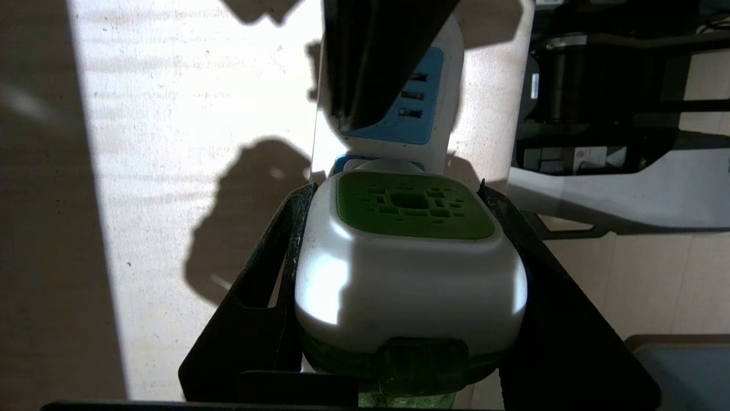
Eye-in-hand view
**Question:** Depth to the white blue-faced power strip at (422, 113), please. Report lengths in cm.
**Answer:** 13

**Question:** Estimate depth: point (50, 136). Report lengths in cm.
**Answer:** 18

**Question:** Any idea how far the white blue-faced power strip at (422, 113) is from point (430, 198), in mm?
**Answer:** 42

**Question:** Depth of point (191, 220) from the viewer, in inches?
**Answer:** 7

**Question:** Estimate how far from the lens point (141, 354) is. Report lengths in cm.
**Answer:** 21

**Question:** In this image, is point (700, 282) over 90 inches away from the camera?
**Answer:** no

